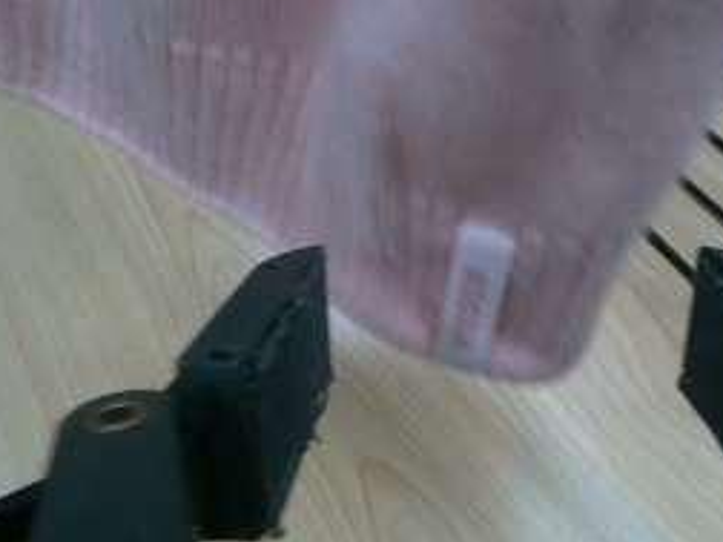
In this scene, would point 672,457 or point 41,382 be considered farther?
point 41,382

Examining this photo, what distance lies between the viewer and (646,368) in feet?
0.688

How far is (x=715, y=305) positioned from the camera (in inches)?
3.39

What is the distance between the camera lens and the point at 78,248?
265 mm

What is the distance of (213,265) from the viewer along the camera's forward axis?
9.98 inches

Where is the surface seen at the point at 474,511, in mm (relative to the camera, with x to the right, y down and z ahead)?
(36, 75, 193)

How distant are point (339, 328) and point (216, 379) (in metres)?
0.164

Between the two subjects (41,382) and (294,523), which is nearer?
(294,523)

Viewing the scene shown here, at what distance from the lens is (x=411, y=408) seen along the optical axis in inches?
8.39

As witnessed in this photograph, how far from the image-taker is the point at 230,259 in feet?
0.834

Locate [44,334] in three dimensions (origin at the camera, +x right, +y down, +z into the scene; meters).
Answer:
(-0.113, 0.023, 0.244)

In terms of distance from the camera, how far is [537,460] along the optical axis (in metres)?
0.198

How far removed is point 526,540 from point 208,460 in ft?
0.481

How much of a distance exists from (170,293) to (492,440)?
132 millimetres

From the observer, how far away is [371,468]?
0.204 m

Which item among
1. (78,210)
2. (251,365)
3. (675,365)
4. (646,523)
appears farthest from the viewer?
(78,210)

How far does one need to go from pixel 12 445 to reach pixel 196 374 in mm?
186

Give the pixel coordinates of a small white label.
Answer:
(474, 293)
